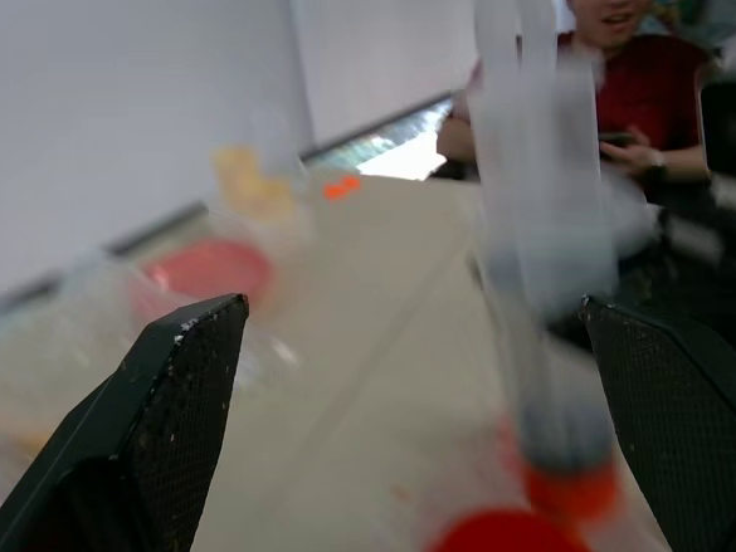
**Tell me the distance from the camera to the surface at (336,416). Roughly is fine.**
384 mm.

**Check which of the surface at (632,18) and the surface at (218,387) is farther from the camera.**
The surface at (632,18).

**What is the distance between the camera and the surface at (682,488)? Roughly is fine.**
70 mm.

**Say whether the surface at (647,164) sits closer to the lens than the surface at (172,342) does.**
No.

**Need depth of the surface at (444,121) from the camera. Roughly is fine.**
1119 mm.

